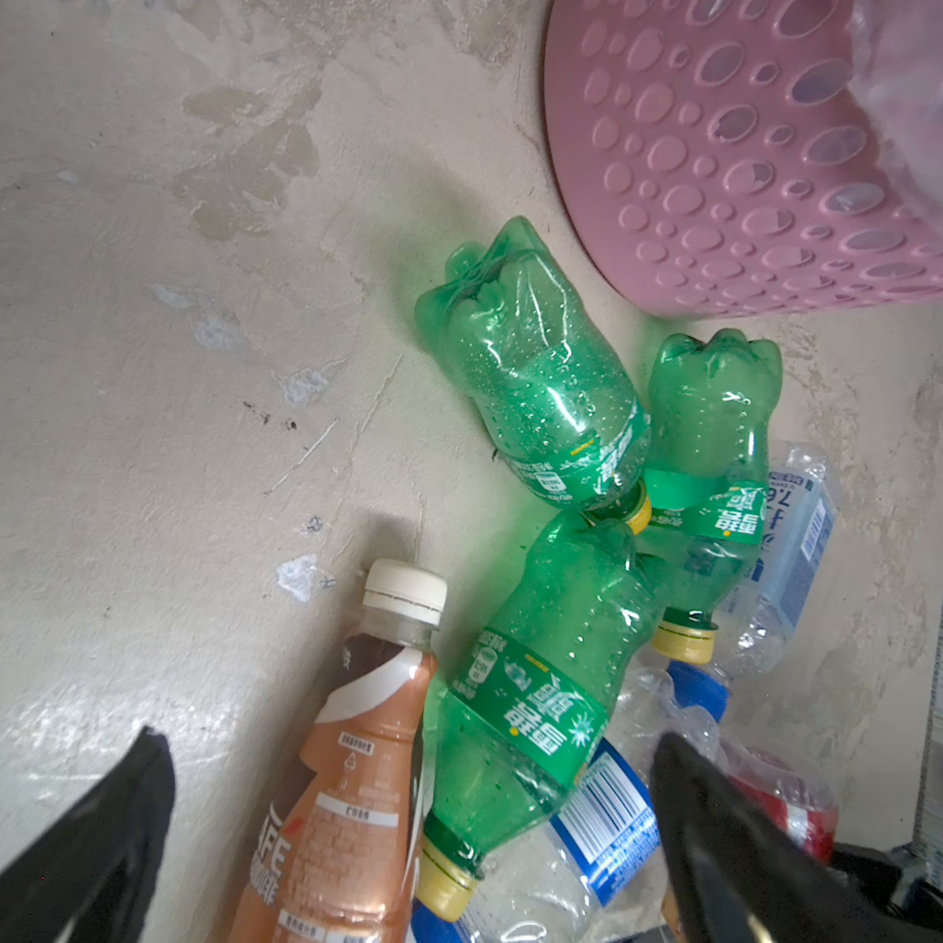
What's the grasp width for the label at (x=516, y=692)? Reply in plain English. The label at (x=516, y=692): about 3.2 centimetres.
